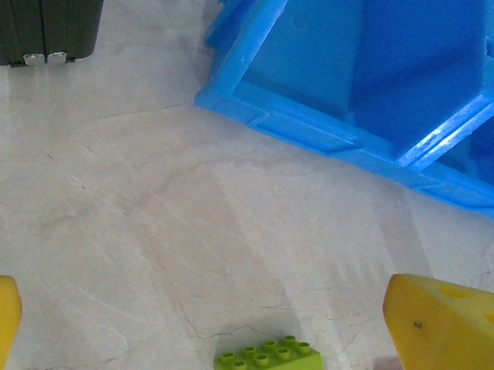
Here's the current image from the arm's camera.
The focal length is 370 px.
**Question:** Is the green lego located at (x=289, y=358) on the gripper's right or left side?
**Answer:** right

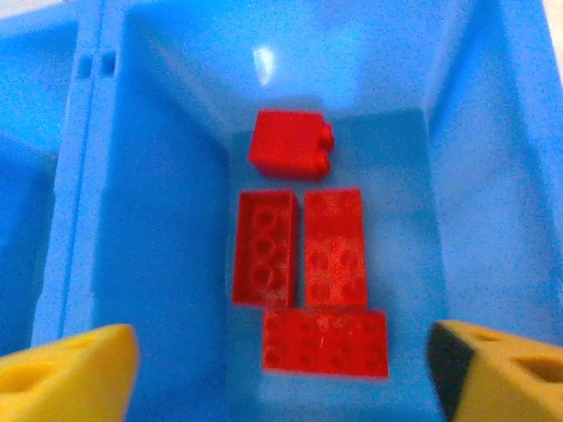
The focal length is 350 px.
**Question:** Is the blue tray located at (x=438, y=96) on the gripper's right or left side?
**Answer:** right

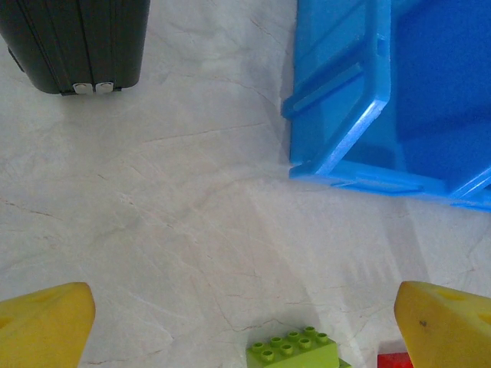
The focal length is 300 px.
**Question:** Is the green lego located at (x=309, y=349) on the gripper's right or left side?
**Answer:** right

